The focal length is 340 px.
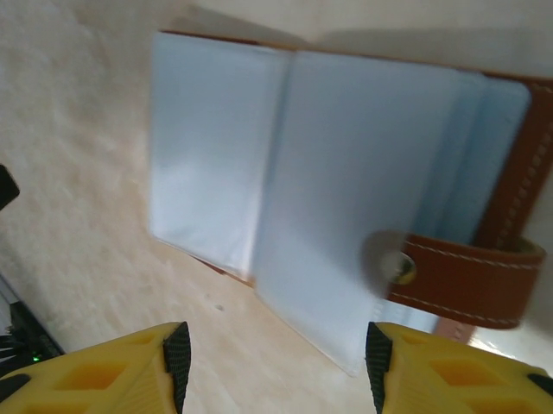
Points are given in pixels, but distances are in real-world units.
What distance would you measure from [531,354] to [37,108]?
349mm

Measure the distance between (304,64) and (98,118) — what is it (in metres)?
0.168

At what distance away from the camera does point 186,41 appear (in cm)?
13.4

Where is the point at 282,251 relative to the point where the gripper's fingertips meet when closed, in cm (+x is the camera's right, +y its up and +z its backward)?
(0.1, 2.0, -3.7)

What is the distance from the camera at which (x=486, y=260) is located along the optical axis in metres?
0.086

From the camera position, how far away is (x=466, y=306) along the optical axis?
91 mm

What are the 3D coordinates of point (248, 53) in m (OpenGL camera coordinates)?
(-0.010, 0.057, -0.123)

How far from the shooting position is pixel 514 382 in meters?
0.061

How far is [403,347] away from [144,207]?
174 mm

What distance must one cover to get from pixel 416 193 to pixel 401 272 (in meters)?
0.023

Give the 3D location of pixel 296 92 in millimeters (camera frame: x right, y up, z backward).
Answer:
(7, 40, -114)

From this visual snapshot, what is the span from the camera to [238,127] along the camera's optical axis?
0.133 metres

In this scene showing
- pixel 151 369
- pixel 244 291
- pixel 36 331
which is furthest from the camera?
pixel 36 331

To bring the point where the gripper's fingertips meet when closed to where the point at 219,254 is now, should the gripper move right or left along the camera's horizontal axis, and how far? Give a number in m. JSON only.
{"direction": "left", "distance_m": 0.027}

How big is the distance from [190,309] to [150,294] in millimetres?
40

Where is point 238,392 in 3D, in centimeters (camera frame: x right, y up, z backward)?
(-2.1, -10.0, -18.5)

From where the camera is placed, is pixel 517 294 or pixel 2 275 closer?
pixel 517 294

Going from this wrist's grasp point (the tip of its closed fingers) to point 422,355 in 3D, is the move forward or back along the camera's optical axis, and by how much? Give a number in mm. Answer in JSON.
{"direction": "back", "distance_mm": 23}

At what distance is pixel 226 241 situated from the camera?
0.497ft

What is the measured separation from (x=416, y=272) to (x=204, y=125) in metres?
0.097

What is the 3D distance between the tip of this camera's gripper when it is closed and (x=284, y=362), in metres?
0.075

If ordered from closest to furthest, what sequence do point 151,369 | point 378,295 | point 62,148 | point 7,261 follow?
point 151,369 < point 378,295 < point 62,148 < point 7,261

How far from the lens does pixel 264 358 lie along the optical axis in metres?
0.167

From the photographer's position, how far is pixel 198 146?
0.144 m

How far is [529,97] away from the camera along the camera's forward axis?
0.267 ft
